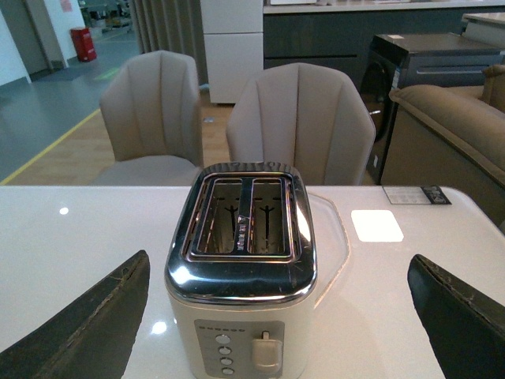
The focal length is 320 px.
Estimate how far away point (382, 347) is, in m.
0.43
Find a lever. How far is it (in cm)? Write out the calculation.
Pixel: (267, 352)
Endpoints: (252, 353), (282, 353)
Span in the image = 282 - 252 = 30 px
Actual span ≈ 3.0 cm
Distance from the camera = focal length × actual span / span in the image = 320 × 3.0 / 30 = 32.0 cm
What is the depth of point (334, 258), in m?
0.57
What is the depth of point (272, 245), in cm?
47.4
